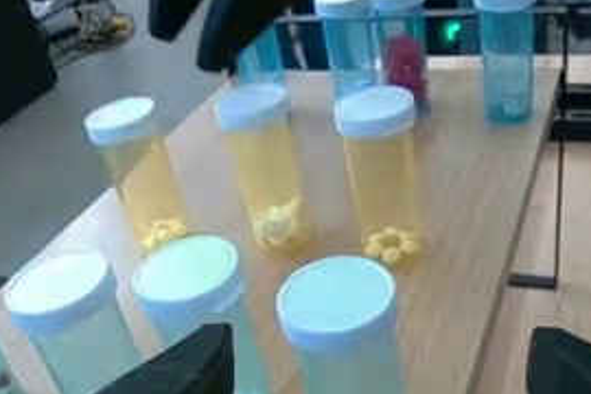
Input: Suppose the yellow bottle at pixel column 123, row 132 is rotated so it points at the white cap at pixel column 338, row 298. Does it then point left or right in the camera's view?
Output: right
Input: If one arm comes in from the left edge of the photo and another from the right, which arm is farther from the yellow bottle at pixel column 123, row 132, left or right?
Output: right
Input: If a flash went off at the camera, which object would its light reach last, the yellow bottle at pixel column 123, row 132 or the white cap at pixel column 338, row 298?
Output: the yellow bottle
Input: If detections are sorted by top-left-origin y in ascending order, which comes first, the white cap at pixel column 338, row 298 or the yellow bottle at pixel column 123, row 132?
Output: the yellow bottle
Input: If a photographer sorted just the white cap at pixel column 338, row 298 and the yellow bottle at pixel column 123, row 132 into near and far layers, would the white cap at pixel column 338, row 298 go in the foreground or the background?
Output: the foreground
